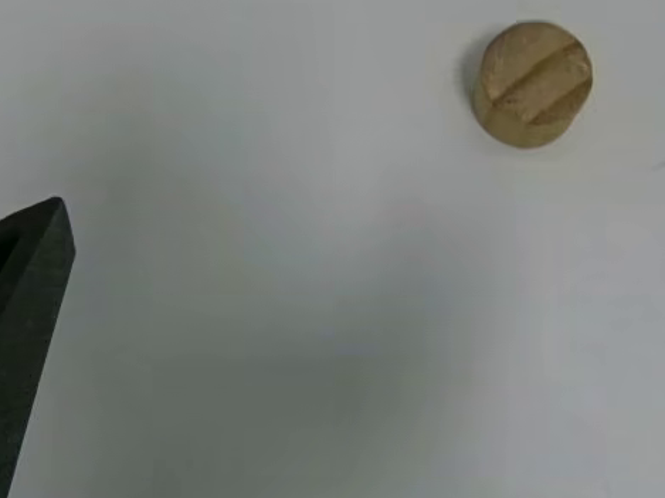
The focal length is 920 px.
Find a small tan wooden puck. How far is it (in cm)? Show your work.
Pixel: (533, 88)
Opposite edges: (494, 137), (565, 31)
Span in pixels = √((565 - 494)² + (137 - 31)²) = 128 px
True span ≈ 3.5 cm
Depth = focal length · true span / span in pixels = 920 · 3.5 / 128 = 25.2 cm
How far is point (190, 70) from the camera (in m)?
0.281
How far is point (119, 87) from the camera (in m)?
0.280
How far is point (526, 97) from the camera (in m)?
0.255
